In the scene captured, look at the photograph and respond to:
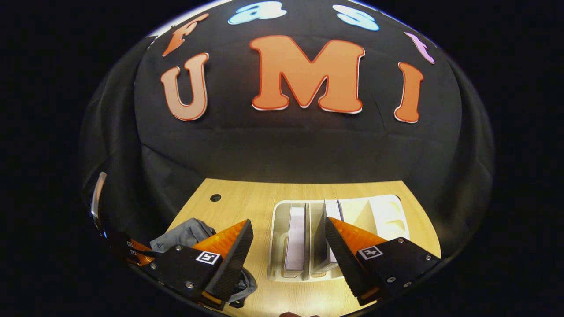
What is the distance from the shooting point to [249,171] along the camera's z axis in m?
0.63

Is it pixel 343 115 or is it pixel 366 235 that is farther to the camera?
pixel 343 115

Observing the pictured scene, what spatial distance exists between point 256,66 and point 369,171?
2.160ft

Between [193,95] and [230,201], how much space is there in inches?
20.22

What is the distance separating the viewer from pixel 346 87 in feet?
1.10

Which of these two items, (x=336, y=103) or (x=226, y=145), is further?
(x=226, y=145)

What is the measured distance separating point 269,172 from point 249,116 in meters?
0.30

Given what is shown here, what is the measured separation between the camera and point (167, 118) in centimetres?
45.8

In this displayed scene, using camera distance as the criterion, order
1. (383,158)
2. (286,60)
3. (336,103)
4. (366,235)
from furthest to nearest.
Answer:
(383,158), (336,103), (286,60), (366,235)

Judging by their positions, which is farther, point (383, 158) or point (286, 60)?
point (383, 158)

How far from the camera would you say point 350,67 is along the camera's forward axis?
28.8 centimetres

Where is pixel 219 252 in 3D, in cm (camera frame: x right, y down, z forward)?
(-4.8, 7.8, 7.7)

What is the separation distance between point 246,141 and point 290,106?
22.5 centimetres

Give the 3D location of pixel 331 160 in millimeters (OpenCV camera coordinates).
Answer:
(197, -7, 552)

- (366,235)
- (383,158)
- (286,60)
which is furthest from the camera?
(383,158)

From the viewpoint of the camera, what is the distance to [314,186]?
62.1 centimetres

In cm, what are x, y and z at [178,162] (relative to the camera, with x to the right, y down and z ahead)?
(-58.7, -0.1, 63.2)

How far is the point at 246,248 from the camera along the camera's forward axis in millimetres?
110

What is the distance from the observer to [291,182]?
2.141 feet

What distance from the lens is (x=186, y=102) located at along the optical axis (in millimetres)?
410

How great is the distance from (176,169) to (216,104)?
0.55 metres

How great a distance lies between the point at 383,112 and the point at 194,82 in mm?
683

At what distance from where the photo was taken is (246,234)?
12.1cm
